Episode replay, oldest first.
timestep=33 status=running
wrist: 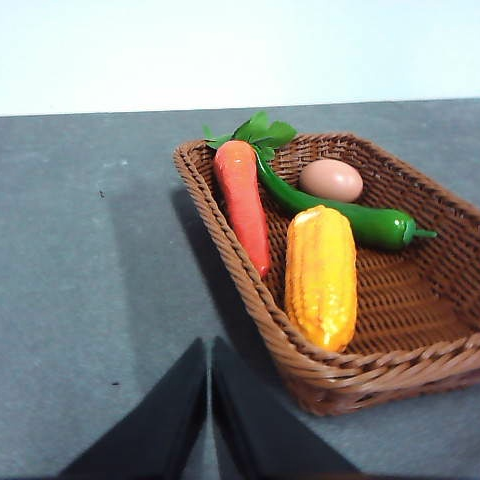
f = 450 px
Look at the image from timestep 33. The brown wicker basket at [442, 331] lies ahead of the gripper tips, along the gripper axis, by 0.151 meters.
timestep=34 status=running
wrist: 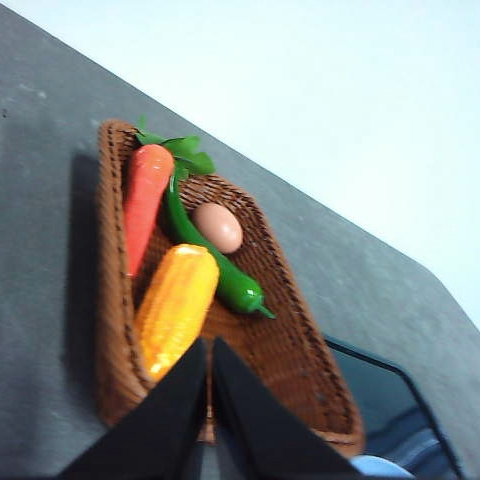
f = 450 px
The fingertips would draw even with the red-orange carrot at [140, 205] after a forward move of 0.245 meters.
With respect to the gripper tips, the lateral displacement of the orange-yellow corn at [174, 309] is 0.023 meters to the left.
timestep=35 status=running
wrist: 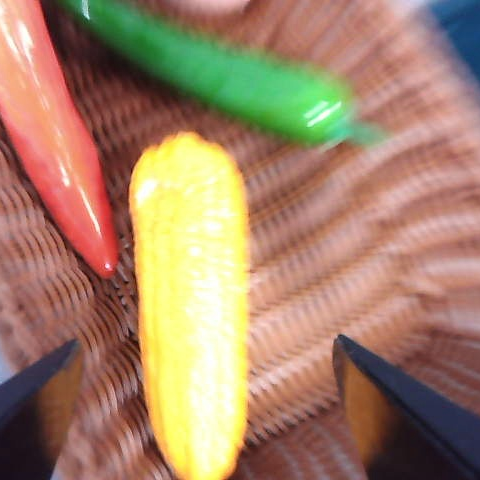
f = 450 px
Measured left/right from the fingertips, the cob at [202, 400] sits 0.004 meters to the left.
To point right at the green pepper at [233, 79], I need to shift 0.010 meters to the right and 0.067 meters up.
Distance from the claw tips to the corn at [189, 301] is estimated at 0.051 meters.
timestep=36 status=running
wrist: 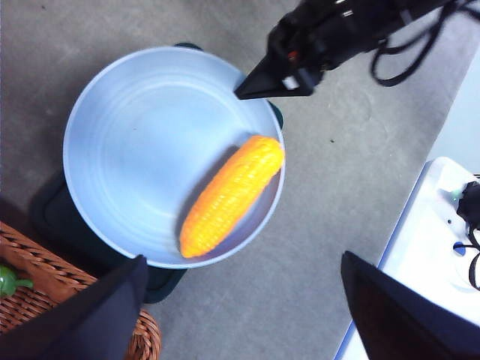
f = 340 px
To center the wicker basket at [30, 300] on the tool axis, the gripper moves 0.202 meters to the left and 0.146 meters down.
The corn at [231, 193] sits 0.218 meters from the gripper's fingertips.
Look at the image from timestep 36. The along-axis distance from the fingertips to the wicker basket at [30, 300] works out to 0.154 meters.
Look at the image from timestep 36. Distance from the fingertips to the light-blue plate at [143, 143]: 0.277 meters.
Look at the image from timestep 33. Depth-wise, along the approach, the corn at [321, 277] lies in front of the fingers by 0.132 meters.
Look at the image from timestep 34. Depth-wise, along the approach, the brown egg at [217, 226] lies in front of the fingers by 0.315 meters.
